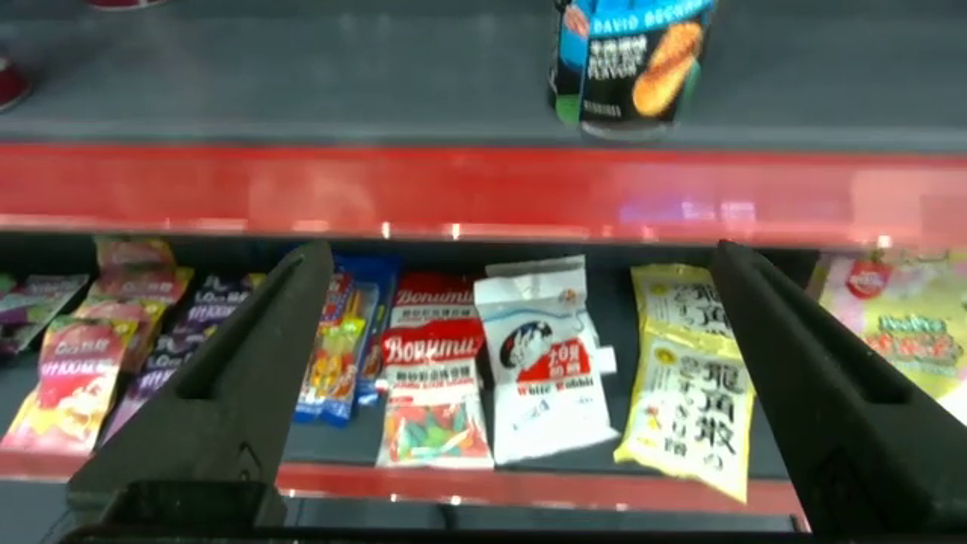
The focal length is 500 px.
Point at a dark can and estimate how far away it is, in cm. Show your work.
Location: (627, 61)
Edges: (553, 65), (698, 65)
Apparent span = 698 - 553 = 145 px
Actual span ~ 7.5 cm
Depth = focal length * actual span / apparent span = 500 * 7.5 / 145 = 25.9 cm
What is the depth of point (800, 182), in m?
0.287
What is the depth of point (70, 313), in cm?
70.0
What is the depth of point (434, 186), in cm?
29.4
